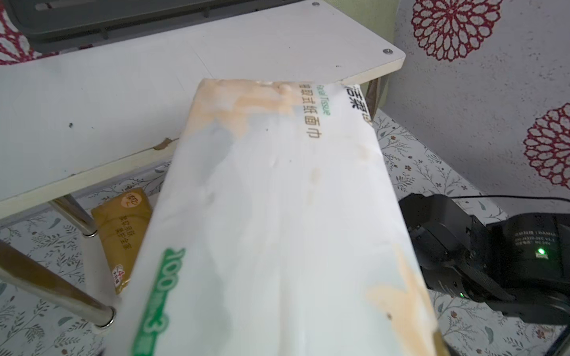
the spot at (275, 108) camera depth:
11.9 centimetres
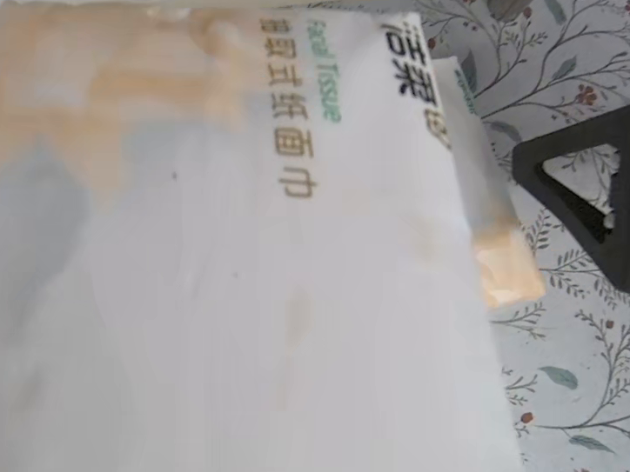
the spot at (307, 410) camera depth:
7.5 centimetres
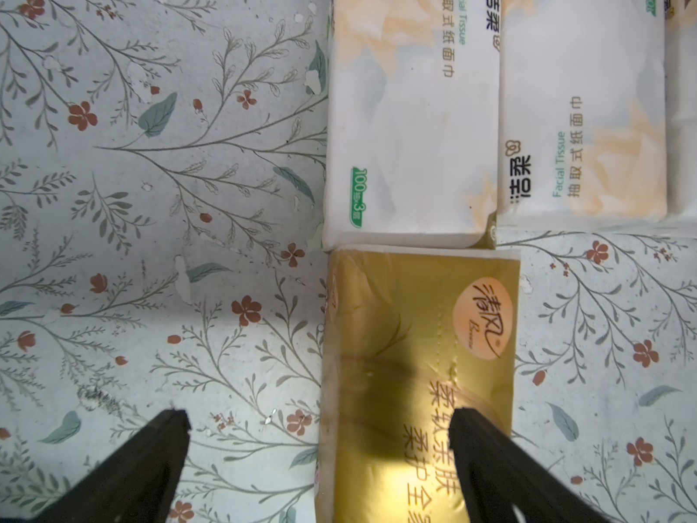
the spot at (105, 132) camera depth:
17.9 centimetres
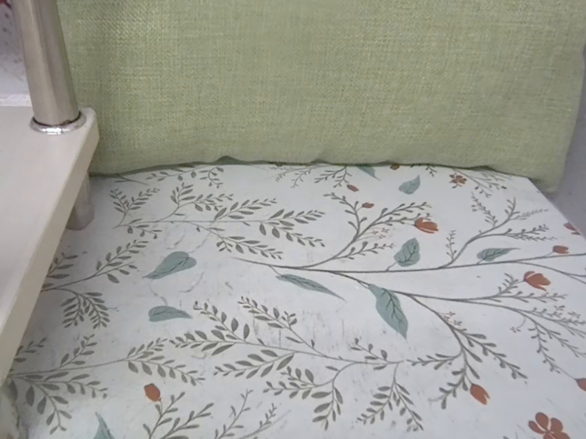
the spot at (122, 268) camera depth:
29.6 centimetres
